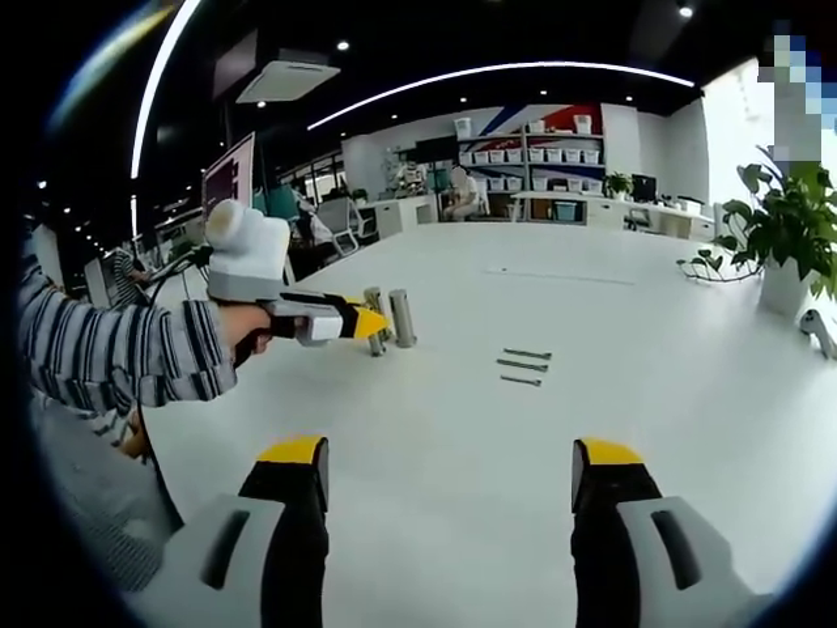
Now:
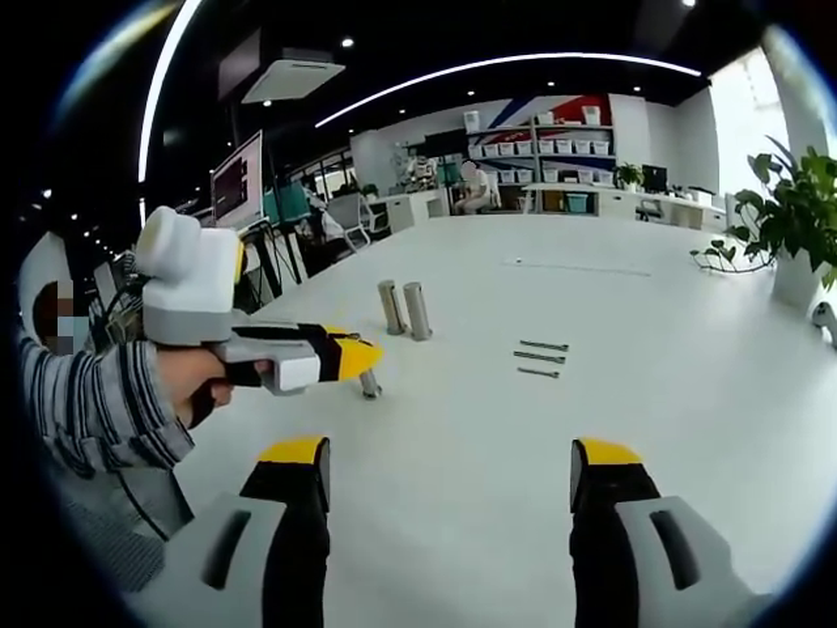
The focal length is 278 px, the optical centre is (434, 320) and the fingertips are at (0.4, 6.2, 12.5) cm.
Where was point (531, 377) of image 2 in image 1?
[514, 385]
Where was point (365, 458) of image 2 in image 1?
[355, 462]
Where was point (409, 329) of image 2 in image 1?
[394, 335]
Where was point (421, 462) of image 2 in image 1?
[409, 467]
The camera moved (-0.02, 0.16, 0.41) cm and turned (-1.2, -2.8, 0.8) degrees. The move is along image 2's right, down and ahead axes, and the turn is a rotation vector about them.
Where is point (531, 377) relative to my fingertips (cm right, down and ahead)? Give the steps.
Match in image 1: (514, 385)
Lens distortion: small
Corrected for the turn = (514, 385) rotated by (1.2, 2.8, -0.8) degrees = (529, 379)
Disparity in x = 529 − 531 = -2 px, too small to triangulate
Estimated depth ≈ 23.4 cm
Right of the camera ≈ 8.6 cm
Down from the camera ≈ 5.1 cm
Offset = (right, down, depth) − fingertips = (8.6, 5.1, 23.4) − (0.4, 6.2, 12.5) = (8.2, -1.1, 10.9) cm
Would the fingertips close on that exact spot? no
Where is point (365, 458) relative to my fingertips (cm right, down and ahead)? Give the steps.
Match in image 1: (355, 462)
Lens distortion: too large to triangulate
Estimated depth ≈ 18.3 cm
Right of the camera ≈ -5.1 cm
Down from the camera ≈ 10.3 cm
Offset = (right, down, depth) − fingertips = (-5.1, 10.3, 18.3) − (0.4, 6.2, 12.5) = (-5.5, 4.1, 5.8) cm
Would the fingertips close on that exact spot? no
